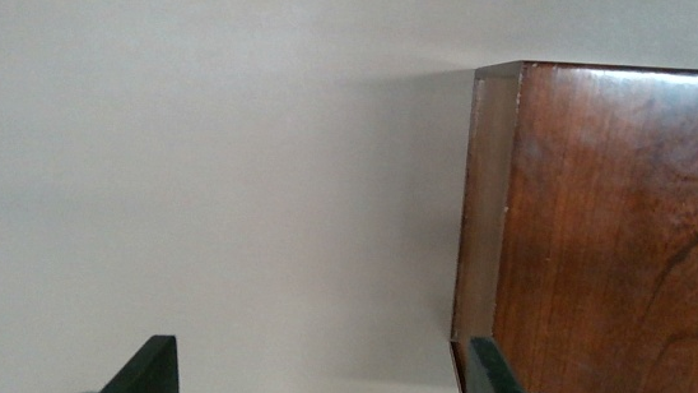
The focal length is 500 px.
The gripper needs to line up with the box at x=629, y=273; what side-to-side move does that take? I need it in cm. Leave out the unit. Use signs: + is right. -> +22.9
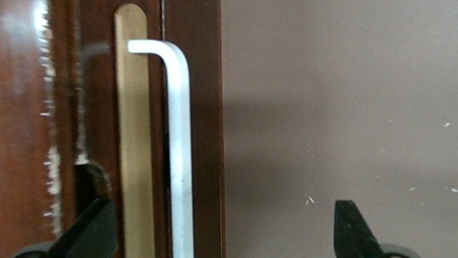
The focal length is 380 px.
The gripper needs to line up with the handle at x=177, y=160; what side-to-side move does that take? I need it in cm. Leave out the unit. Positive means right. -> -2.8
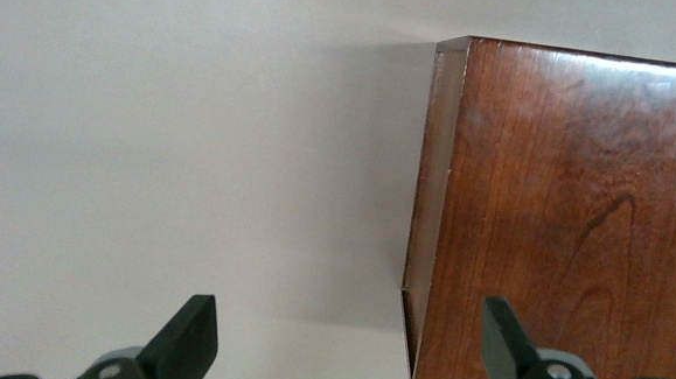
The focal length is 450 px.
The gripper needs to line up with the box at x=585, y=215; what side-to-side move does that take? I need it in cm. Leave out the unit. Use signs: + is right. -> +19.2
